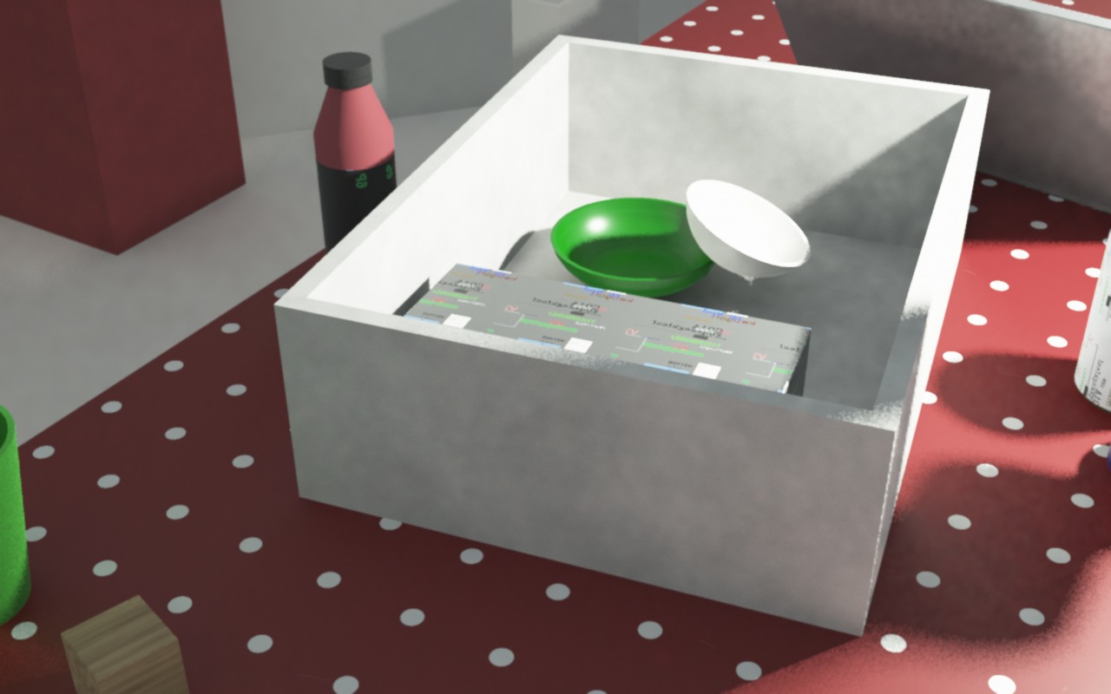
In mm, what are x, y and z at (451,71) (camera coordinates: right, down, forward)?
(-251, -666, 3305)

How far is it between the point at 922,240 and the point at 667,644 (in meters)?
0.429

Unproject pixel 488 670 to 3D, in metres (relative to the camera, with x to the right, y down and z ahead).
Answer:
(-0.031, 0.148, 0.626)

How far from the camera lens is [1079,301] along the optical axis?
2.955 feet

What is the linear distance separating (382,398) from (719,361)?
17.6cm

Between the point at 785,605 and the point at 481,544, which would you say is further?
the point at 481,544

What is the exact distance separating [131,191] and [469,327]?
2.158 m

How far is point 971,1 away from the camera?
0.893 meters

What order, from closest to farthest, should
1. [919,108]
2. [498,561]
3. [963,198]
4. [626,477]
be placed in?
1. [626,477]
2. [498,561]
3. [963,198]
4. [919,108]

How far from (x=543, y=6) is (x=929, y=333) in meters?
1.622

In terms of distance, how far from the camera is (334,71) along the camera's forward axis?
834mm

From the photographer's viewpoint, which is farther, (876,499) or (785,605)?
(785,605)

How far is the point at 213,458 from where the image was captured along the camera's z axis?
2.494ft

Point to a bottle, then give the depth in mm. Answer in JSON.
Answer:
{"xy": [351, 147], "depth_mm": 849}

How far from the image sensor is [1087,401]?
31.69 inches

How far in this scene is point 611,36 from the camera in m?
2.399

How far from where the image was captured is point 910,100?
0.903 meters

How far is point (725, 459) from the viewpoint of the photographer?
2.027 ft

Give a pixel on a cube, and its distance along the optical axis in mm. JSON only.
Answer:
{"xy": [125, 653], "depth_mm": 585}
